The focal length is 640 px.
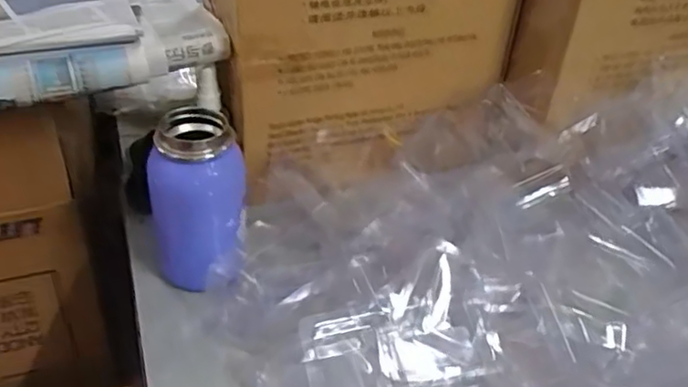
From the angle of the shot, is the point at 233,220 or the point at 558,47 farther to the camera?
the point at 558,47

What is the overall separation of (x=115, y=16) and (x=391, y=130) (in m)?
0.28

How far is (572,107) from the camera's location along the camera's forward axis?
2.083 ft

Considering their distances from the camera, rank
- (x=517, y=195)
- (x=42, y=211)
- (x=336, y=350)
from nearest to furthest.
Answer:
(x=336, y=350) < (x=517, y=195) < (x=42, y=211)

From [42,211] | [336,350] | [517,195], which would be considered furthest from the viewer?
[42,211]

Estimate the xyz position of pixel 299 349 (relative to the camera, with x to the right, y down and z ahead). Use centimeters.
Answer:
(-3.3, 11.6, 47.5)

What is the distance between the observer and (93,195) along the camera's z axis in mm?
643

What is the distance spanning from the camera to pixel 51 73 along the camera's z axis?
49.3cm

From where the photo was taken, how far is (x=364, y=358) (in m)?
0.47

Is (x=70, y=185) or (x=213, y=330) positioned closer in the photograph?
(x=213, y=330)

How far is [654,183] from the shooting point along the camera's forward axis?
0.62 metres

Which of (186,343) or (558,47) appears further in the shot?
(558,47)

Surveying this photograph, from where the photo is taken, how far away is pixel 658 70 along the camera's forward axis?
66.1 cm

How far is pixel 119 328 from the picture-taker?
0.76 m

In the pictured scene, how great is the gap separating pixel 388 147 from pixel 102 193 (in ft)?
0.97

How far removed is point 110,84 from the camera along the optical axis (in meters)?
0.52

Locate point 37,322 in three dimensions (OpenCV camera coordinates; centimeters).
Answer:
(-34.6, 14.6, 71.9)

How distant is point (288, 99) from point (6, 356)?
0.46 meters

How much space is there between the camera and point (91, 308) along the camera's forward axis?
72.8cm

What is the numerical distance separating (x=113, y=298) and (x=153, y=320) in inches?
9.30

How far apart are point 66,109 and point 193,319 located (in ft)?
0.88

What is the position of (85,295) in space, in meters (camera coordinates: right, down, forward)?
(-0.290, 0.114, 0.714)

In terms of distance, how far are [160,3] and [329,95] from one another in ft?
0.62
